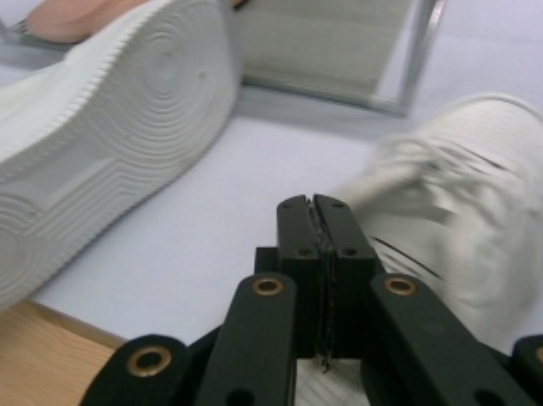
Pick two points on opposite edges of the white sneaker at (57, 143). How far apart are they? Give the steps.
Actual size: about 10.6 cm
Edges: (11, 85), (116, 217)
Size in the image = sqrt((116 - 11)^2 + (217 - 85)^2) = 169 px
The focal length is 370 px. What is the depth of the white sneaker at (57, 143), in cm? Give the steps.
Distance = focal length * actual size / size in the image = 370 * 10.6 / 169 = 23.2 cm
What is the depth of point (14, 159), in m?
0.193
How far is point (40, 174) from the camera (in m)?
0.206
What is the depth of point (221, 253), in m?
0.245
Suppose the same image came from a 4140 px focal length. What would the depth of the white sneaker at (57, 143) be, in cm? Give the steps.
Distance = focal length * actual size / size in the image = 4140 * 10.6 / 169 = 259.7 cm
